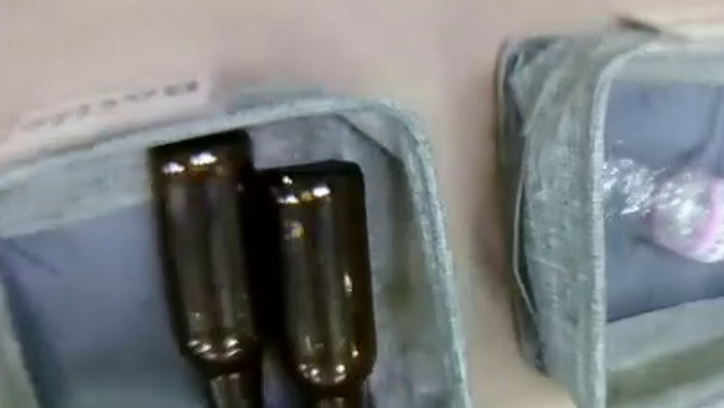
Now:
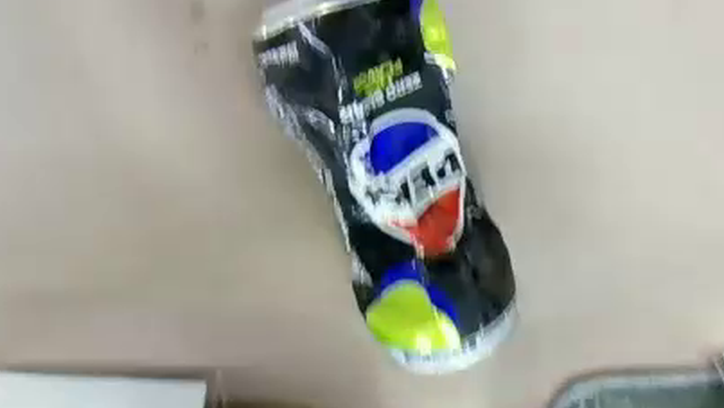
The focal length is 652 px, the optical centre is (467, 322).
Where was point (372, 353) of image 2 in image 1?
[343, 27]
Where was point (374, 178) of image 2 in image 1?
out of view
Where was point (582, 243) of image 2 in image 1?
out of view
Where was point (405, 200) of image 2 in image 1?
out of view
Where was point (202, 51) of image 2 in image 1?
out of view
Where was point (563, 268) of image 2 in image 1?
out of view
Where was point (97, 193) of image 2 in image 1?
out of view
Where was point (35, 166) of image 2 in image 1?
out of view
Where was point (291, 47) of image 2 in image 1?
out of view
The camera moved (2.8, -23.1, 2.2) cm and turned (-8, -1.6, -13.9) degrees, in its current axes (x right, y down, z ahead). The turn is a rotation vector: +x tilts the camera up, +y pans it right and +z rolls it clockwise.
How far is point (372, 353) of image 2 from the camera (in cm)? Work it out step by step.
Same point in image 1: (343, 27)
Lens distortion: too large to triangulate
Depth ~ 28.2 cm
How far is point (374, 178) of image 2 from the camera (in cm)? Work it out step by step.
Same point in image 1: out of view, so can't triangulate
Depth ~ 19.3 cm
